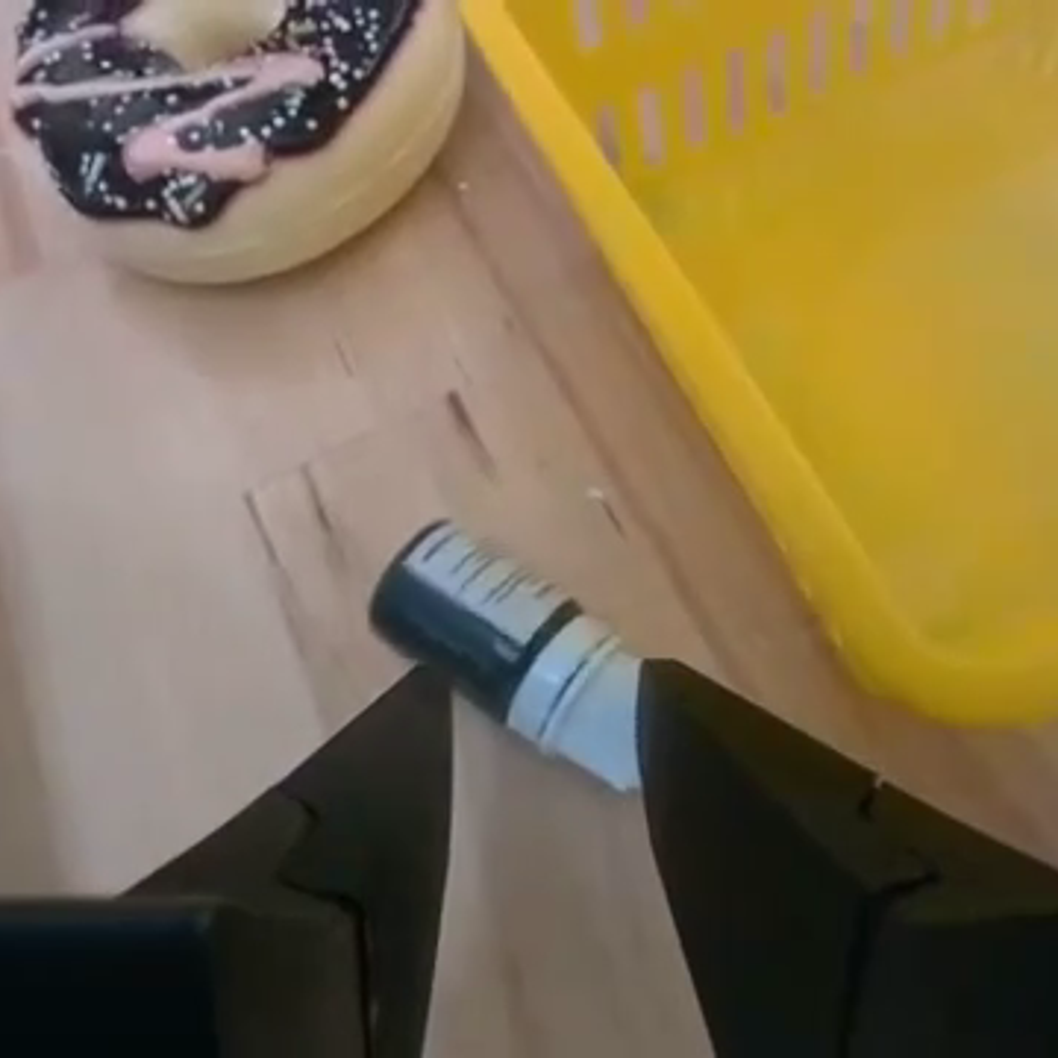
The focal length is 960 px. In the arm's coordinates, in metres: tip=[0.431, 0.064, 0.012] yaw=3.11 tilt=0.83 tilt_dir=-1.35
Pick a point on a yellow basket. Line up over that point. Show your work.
Yellow basket: at (991, 324)
Going straight down, the gripper lands at: (569, 721)
Error right in the picture ≈ 0.062 m
Error up in the picture ≈ 0.057 m
Picture right, in the arm's axes = (cos(yaw), sin(yaw)) = (cos(3.11), sin(3.11)) = (-1.000, 0.032)
Picture up, in the arm's axes = (-sin(yaw), cos(yaw)) = (-0.032, -1.000)
Move = error right × picture right + error up × picture up = 0.062 × (-1.000, 0.032) + 0.057 × (-0.032, -1.000) = (-0.064, -0.055) m
New position = tip + move = (0.431, 0.064) + (-0.064, -0.055) = (0.367, 0.009) m
Length of the move = √((-0.064)² + (-0.055)²) = 0.084 m
Lined up before the move (within 0.02 m)? 0.084 ≥ 0.02, so no
